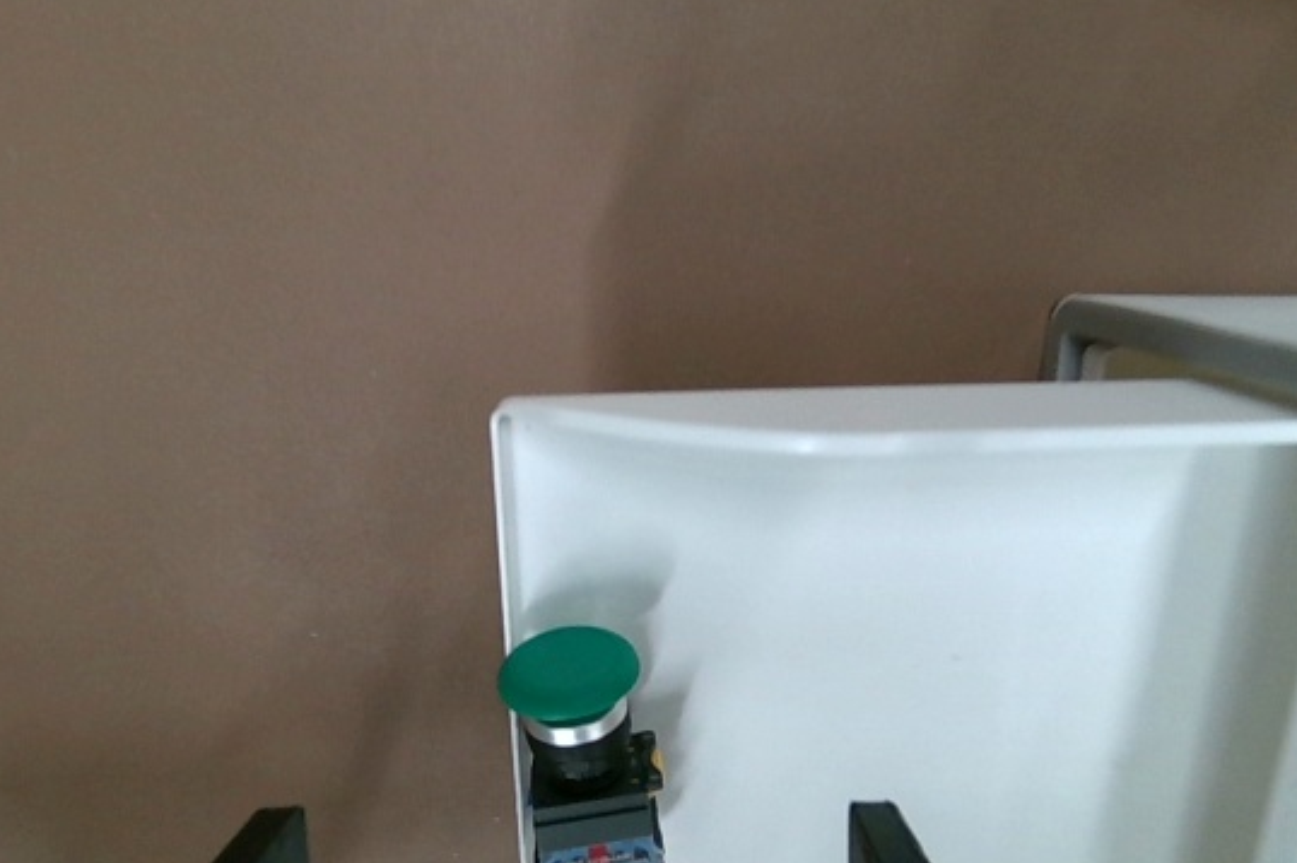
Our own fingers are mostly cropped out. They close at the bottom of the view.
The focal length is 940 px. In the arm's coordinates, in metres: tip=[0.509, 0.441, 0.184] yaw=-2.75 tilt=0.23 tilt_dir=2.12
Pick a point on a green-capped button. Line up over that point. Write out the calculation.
Green-capped button: pixel (567, 673)
Going straight down, the gripper lands at: (582, 571)
Error right in the picture: about -0.004 m
Error up in the picture: about -0.016 m
Picture right, in the arm's axes = (cos(yaw), sin(yaw)) = (cos(-2.75), sin(-2.75)) = (-0.924, -0.382)
Picture up, in the arm's axes = (-sin(yaw), cos(yaw)) = (0.382, -0.924)
Move = error right * picture right + error up * picture up = -0.004 * (-0.924, -0.382) + (-0.016) * (0.382, -0.924) = (-0.002, 0.016) m
Target = tip + move = (0.509, 0.441) + (-0.002, 0.016) = (0.507, 0.457) m
Distance to move = sqrt((-0.002)^2 + 0.016^2) = 0.016 m
Already lined up (within 0.02 m)? 0.016 < 0.02, so yes
